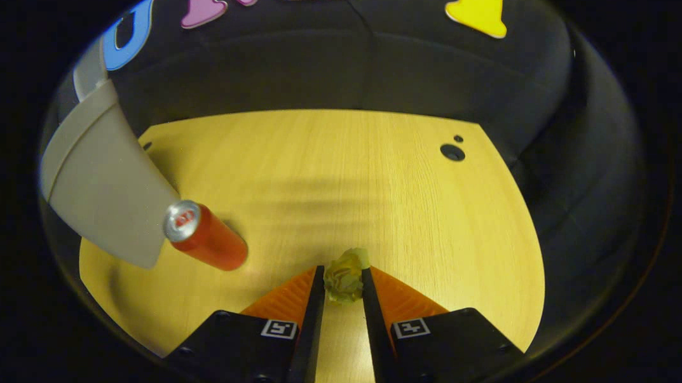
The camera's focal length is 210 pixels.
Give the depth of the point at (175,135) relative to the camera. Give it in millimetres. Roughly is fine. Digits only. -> 415
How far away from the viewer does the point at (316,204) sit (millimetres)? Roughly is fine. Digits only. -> 285
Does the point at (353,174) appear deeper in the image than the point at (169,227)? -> yes
